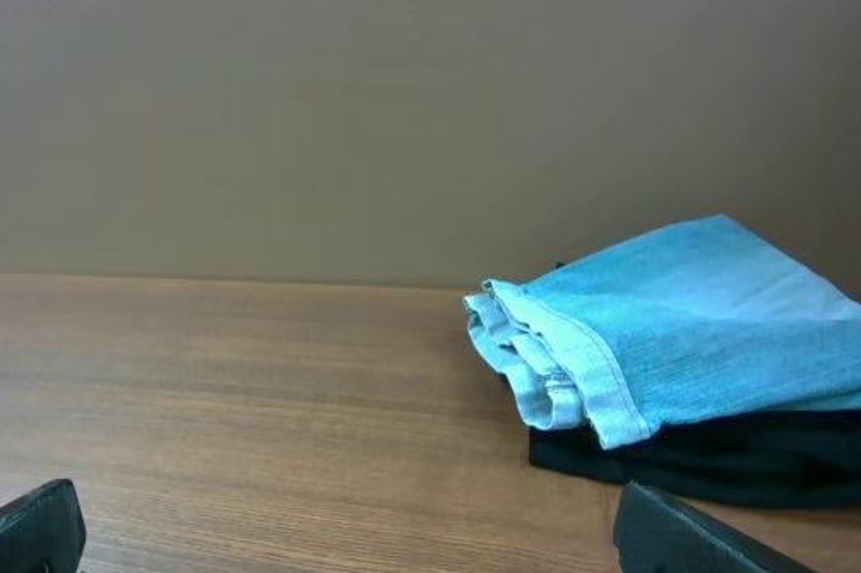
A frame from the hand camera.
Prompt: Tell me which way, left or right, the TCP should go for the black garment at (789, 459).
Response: For alignment with the black garment at (789, 459), the direction of travel is right.

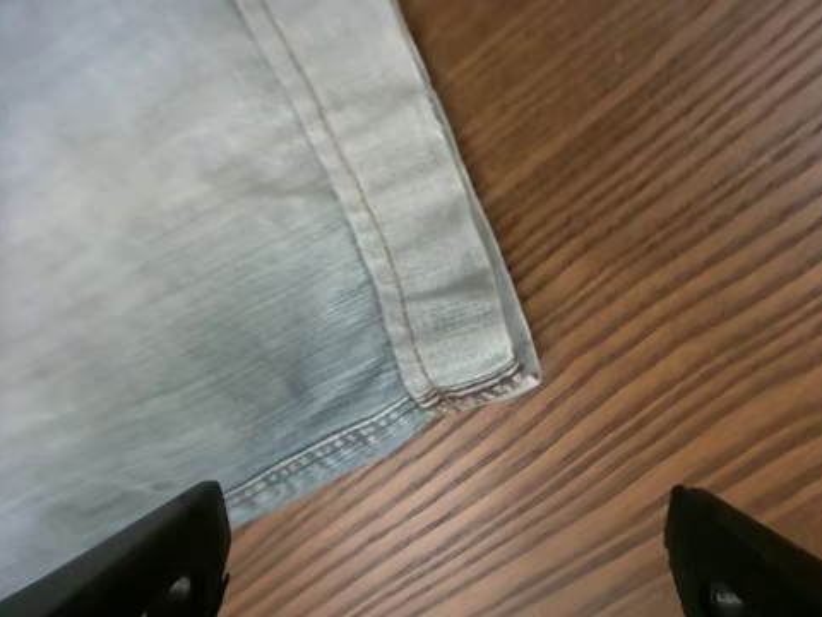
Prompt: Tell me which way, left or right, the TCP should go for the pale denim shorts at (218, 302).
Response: For alignment with the pale denim shorts at (218, 302), the direction of travel is left.

